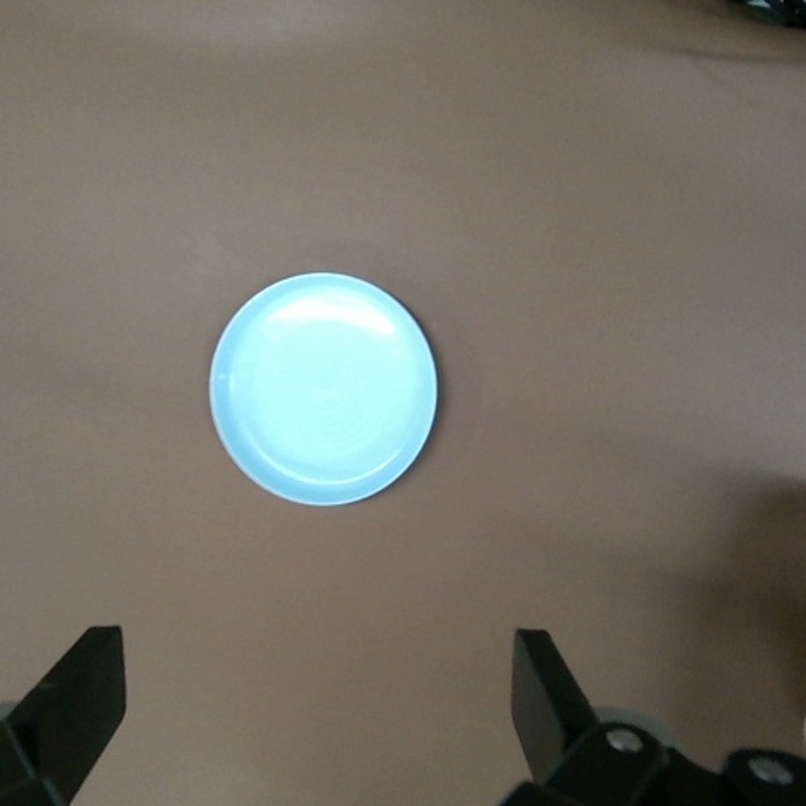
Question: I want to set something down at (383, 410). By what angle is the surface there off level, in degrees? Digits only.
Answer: 5

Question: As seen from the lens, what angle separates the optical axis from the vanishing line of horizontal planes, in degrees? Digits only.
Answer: 82

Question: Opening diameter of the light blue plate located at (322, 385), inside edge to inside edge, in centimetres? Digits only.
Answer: 16.8

